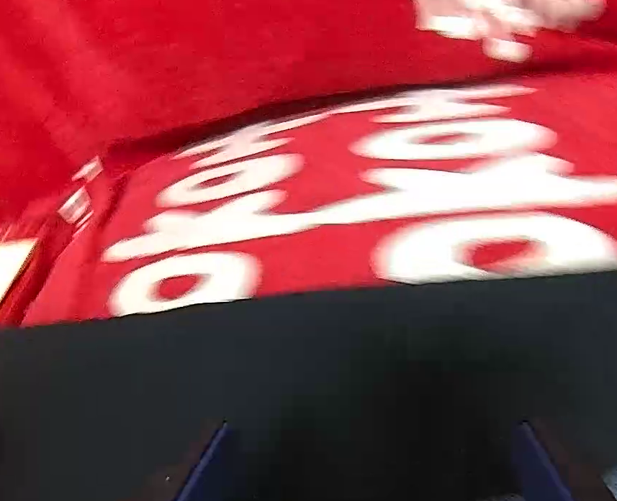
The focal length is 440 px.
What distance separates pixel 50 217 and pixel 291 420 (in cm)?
48.1

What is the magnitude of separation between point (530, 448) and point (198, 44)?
1.560ft

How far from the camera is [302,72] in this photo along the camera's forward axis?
44.3cm

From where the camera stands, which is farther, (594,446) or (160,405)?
(160,405)

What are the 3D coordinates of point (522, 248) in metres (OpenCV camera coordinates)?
(0.103, -0.003, 0.197)

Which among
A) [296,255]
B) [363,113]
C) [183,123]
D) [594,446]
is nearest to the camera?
[594,446]

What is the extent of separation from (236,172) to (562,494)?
0.32m

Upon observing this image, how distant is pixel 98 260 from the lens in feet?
1.09

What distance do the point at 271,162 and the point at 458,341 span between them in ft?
0.71

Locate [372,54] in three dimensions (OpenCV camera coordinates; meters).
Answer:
(0.059, -0.204, 0.422)

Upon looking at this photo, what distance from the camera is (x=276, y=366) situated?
193 mm

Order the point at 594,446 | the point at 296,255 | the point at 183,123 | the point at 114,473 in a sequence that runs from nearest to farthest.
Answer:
1. the point at 594,446
2. the point at 114,473
3. the point at 296,255
4. the point at 183,123

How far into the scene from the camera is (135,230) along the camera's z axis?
0.34 metres

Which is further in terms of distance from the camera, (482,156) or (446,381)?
(482,156)

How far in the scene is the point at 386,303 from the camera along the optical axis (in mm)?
195

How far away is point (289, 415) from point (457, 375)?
73 millimetres

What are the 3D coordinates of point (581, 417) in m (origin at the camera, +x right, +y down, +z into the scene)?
(0.107, 0.065, 0.142)

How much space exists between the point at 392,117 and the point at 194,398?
0.852 ft

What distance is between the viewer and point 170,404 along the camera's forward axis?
19.7 centimetres

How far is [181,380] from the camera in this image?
20.3cm

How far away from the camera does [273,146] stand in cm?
36.6

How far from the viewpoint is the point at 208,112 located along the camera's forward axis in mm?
482

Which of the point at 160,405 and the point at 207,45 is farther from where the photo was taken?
the point at 207,45
